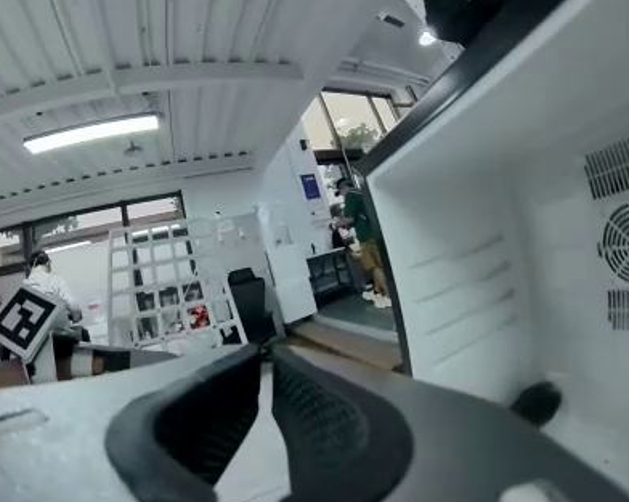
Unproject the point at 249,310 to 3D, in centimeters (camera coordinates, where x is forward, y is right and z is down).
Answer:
(262.3, -70.9, 67.9)

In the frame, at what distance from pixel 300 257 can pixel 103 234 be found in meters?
2.913

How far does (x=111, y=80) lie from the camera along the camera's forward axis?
1.048 meters

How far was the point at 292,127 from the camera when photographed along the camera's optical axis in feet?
8.617

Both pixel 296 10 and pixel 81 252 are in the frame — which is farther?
pixel 81 252

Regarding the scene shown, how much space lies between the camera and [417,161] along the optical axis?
216mm

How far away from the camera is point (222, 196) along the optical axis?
328.4 cm

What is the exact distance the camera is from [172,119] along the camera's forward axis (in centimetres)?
203.8

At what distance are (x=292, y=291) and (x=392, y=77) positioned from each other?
5.650 metres

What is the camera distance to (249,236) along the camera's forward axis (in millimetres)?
3020

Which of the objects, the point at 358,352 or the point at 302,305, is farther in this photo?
the point at 302,305

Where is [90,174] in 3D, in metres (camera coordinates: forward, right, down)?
(2.287, -2.995, -0.996)

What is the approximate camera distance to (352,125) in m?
4.825

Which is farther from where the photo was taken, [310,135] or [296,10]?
[310,135]

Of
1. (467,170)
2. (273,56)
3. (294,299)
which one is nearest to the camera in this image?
(467,170)

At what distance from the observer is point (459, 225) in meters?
0.289

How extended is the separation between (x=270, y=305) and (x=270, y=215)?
4.137ft

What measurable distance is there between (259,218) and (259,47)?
82.48 inches

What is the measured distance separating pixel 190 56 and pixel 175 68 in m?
0.151

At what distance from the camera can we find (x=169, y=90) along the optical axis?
1.636 metres

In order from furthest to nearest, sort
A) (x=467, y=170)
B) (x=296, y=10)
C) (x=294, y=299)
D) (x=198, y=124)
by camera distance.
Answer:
(x=294, y=299) → (x=198, y=124) → (x=296, y=10) → (x=467, y=170)

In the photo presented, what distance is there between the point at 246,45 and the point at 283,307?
9.468 feet

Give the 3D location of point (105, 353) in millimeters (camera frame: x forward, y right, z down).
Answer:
(159, -179, 99)
